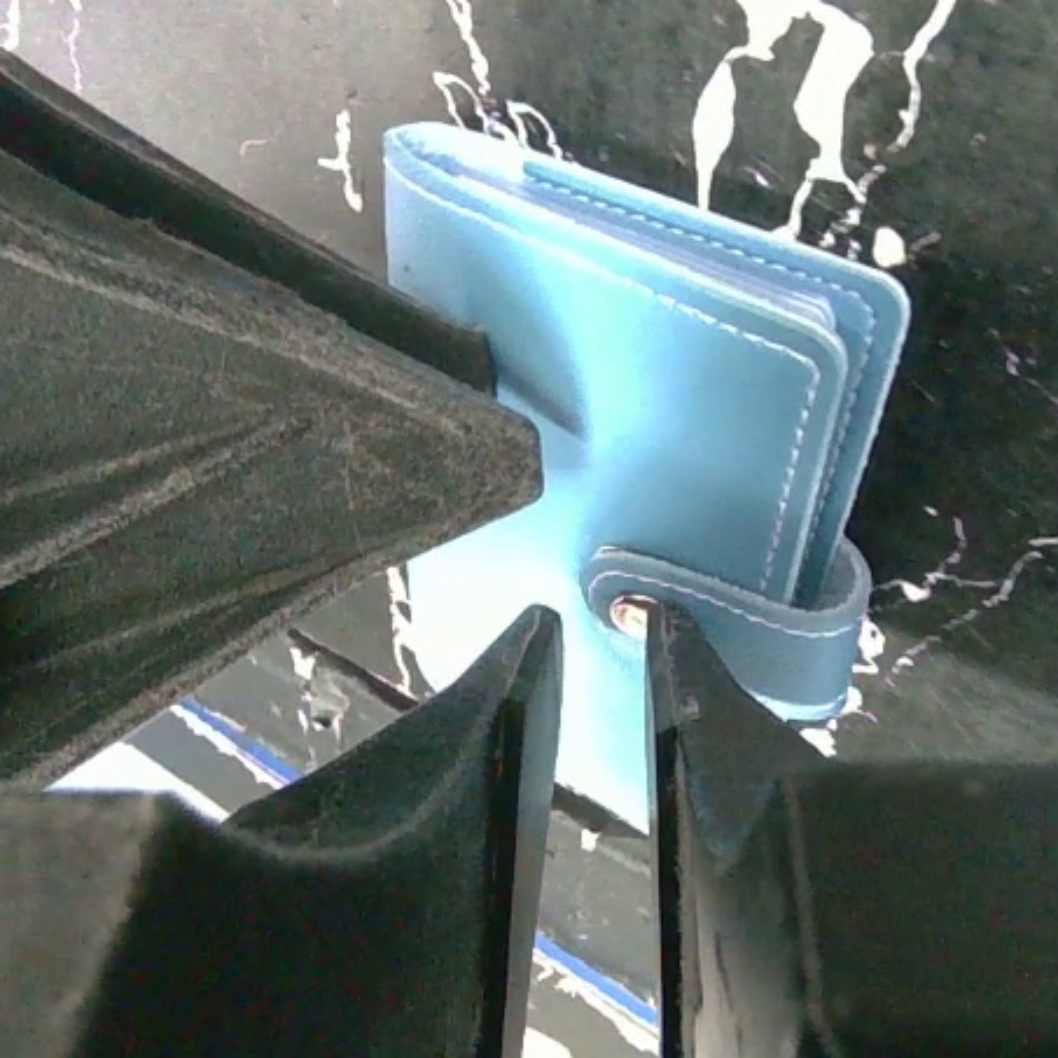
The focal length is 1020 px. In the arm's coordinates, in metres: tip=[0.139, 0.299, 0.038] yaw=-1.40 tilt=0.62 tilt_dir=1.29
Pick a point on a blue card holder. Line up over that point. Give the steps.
Blue card holder: at (694, 339)
Spot straight below the gripper: (615, 609)
Gap right in the image ≈ 0.011 m
Gap up in the image ≈ 0.046 m
Image right, in the arm's axes = (cos(yaw), sin(yaw)) = (cos(-1.40), sin(-1.40)) = (0.170, -0.985)
Image up, in the arm's axes = (-sin(yaw), cos(yaw)) = (0.985, 0.170)
Move = gap right × image right + gap up × image up = 0.011 × (0.170, -0.985) + 0.046 × (0.985, 0.170) = (0.047, -0.003) m
Target = tip + move = (0.139, 0.299) + (0.047, -0.003) = (0.186, 0.296) m
Length of the move = √(0.047² + (-0.003)²) = 0.047 m
Lined up before moving (within 0.02 m)? 0.047 ≥ 0.02, so no
